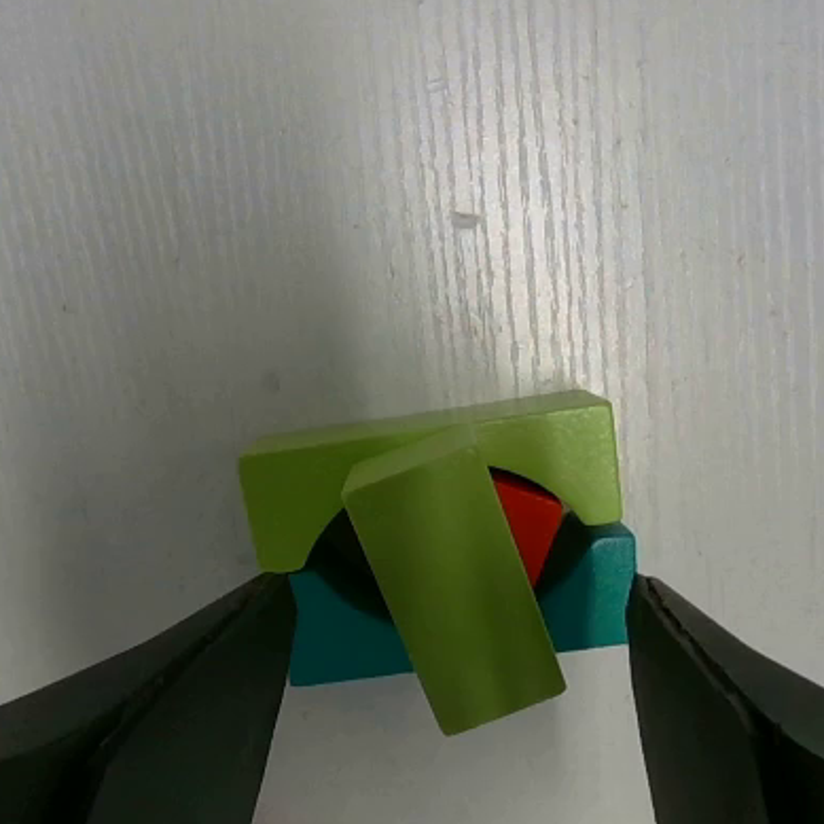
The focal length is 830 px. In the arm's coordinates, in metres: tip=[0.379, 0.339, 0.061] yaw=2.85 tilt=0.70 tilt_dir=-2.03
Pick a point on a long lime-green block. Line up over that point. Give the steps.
Long lime-green block: at (424, 511)
Going straight down, the gripper lands at: (459, 596)
Gap right in the picture ≈ -0.006 m
Gap up in the picture ≈ 0.016 m
Picture right, in the arm's axes = (cos(yaw), sin(yaw)) = (cos(2.85), sin(2.85)) = (-0.958, 0.287)
Picture up, in the arm's axes = (-sin(yaw), cos(yaw)) = (-0.287, -0.958)
Move = gap right · picture right + gap up · picture up = -0.006 · (-0.958, 0.287) + 0.016 · (-0.287, -0.958) = (0.001, -0.017) m
Goal = tip + move = (0.379, 0.339) + (0.001, -0.017) = (0.380, 0.322) m
Distance to move = √(0.001² + (-0.017)²) = 0.017 m
Lined up already (within 0.02 m)? 0.017 < 0.02, so yes
